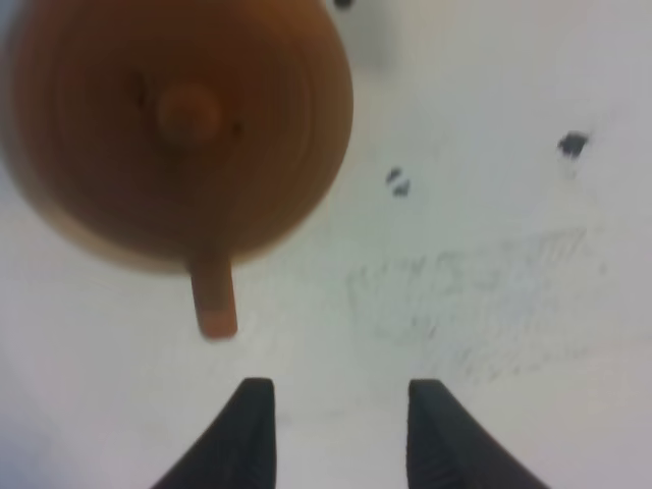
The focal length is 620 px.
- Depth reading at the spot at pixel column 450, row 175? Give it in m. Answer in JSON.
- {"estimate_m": 0.231}
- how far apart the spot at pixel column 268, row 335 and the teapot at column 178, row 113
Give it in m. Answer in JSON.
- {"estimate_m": 0.112}
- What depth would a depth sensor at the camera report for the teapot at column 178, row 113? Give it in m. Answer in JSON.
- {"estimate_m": 0.139}
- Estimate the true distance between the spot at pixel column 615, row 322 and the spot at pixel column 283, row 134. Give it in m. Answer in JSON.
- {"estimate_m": 0.184}
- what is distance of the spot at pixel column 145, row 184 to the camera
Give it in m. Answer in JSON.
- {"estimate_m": 0.144}
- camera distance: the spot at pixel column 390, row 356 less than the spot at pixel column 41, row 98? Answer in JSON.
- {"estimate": false}
